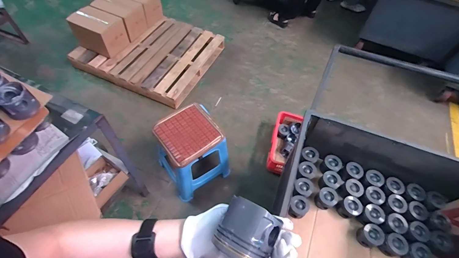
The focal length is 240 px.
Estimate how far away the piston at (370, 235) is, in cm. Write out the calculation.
Edges: (355, 235), (385, 235)
True size ~ 13.1 cm
Size in the image = 385 - 355 = 30 px
Depth = focal length * true size / size in the image = 240 * 13.1 / 30 = 104.8 cm
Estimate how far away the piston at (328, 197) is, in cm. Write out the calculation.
Edges: (314, 198), (339, 198)
True size ~ 11.8 cm
Size in the image = 339 - 314 = 25 px
Depth = focal length * true size / size in the image = 240 * 11.8 / 25 = 113.3 cm
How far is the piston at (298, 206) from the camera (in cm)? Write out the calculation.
Edges: (298, 195), (298, 218)
True size ~ 10.9 cm
Size in the image = 218 - 195 = 23 px
Depth = focal length * true size / size in the image = 240 * 10.9 / 23 = 113.7 cm
